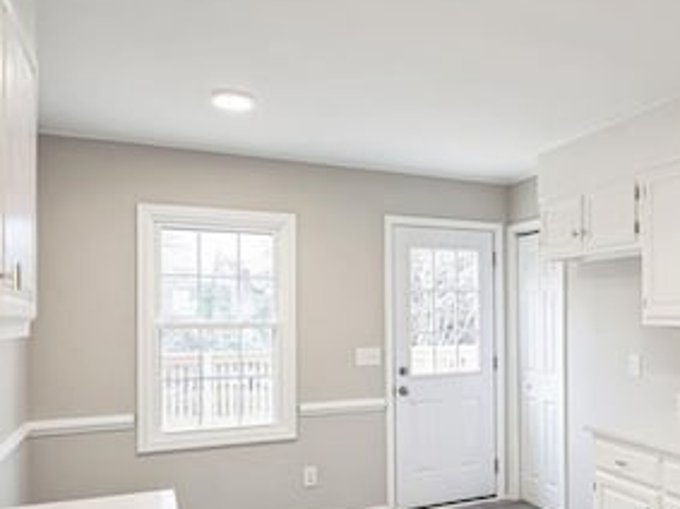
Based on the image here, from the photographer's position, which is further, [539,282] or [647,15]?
[539,282]

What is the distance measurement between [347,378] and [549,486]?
1630mm

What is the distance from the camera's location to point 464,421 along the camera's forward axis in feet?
16.1

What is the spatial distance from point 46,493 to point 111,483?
1.07 ft

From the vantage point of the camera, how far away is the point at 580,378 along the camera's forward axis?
4.06 metres

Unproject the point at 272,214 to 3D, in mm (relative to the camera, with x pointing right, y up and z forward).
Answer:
(-390, 235, 4631)

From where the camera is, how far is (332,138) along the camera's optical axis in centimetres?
415

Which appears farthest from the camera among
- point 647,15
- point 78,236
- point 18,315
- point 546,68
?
point 78,236

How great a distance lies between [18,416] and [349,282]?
2038 millimetres

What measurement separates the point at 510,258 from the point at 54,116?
305 cm

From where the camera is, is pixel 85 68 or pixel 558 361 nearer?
pixel 85 68

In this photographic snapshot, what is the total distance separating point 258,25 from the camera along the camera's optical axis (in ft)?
8.73

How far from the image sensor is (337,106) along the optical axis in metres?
3.54

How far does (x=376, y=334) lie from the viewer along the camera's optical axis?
4776mm

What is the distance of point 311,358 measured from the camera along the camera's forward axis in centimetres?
463

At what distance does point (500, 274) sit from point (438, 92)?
2179mm

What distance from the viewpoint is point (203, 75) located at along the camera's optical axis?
3.23 metres

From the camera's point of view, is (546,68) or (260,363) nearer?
(546,68)

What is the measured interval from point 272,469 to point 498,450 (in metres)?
1.70

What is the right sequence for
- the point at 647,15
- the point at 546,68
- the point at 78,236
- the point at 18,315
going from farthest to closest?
the point at 78,236, the point at 546,68, the point at 647,15, the point at 18,315

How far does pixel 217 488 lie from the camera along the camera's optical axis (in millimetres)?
4375

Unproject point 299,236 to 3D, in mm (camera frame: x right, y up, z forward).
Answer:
(-228, 99, 4678)

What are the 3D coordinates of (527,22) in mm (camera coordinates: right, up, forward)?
(686, 827, 2437)
